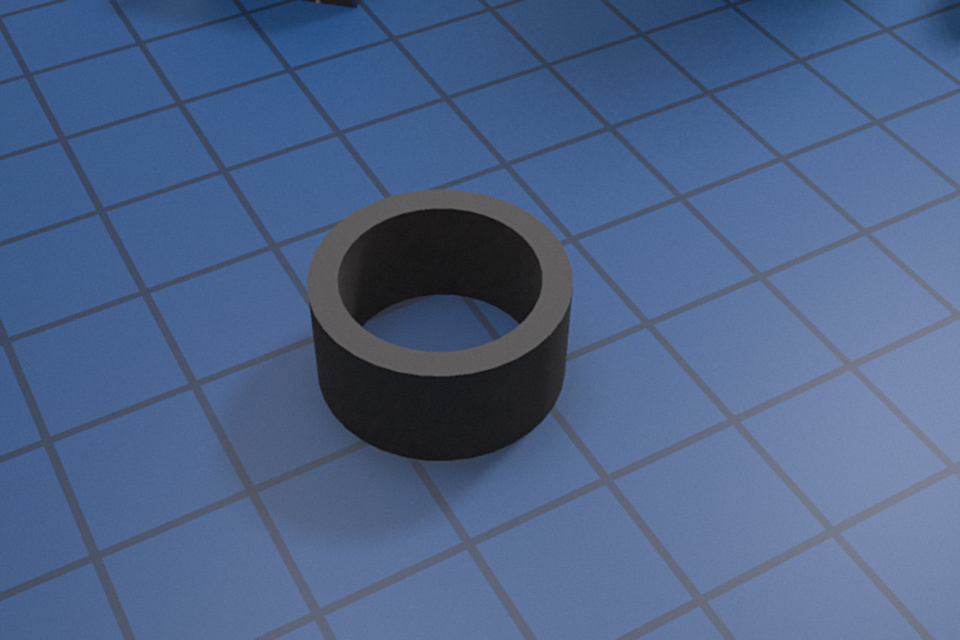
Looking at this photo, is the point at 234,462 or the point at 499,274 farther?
the point at 499,274

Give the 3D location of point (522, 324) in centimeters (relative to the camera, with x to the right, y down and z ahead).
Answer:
(1.5, 0.2, 45.9)

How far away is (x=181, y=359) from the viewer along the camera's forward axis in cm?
51.0

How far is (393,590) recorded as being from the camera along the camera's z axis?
43.8 cm

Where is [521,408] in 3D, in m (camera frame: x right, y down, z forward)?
(0.015, 0.032, 0.471)

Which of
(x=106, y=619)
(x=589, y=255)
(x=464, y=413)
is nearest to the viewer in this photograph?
(x=106, y=619)

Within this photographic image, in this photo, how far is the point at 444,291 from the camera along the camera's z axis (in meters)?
0.54

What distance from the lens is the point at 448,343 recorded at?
20.37 inches

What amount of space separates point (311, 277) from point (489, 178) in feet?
0.46

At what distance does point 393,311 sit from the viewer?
52.9 cm

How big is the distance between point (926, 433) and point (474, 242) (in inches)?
7.43

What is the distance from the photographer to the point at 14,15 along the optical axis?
0.68 metres

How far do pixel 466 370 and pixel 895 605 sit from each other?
166 mm

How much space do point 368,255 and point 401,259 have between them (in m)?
0.02

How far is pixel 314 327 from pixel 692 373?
151 millimetres

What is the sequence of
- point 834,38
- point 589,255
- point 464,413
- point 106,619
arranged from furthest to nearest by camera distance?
point 834,38, point 589,255, point 464,413, point 106,619

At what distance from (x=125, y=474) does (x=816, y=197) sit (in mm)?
324

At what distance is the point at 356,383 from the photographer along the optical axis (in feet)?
1.51

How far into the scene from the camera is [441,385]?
445 millimetres

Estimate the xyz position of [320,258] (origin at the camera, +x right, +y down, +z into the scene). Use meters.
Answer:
(-0.060, -0.023, 0.481)

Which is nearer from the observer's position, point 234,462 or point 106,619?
point 106,619

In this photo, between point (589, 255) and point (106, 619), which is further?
point (589, 255)

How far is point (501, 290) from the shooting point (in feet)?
1.71
